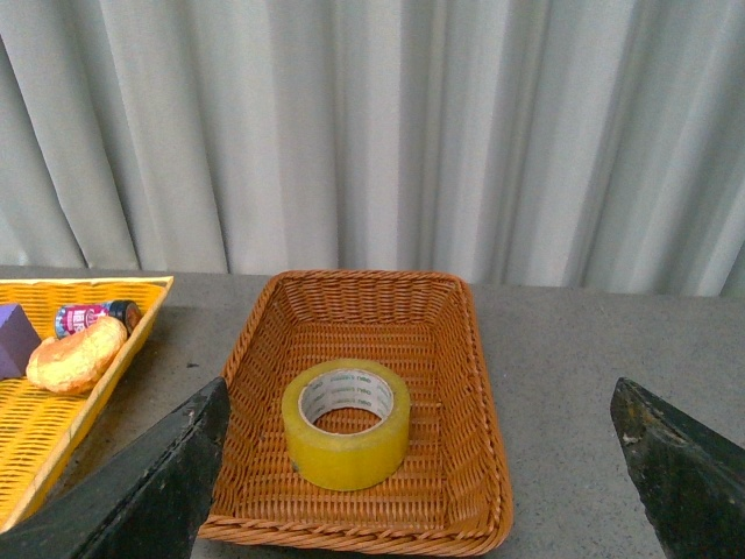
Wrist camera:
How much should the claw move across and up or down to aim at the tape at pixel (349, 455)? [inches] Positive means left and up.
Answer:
[1.0, -8.8]
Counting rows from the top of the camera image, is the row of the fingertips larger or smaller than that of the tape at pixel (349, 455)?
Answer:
smaller
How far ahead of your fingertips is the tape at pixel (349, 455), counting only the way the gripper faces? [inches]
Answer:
6.6
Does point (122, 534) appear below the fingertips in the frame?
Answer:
yes
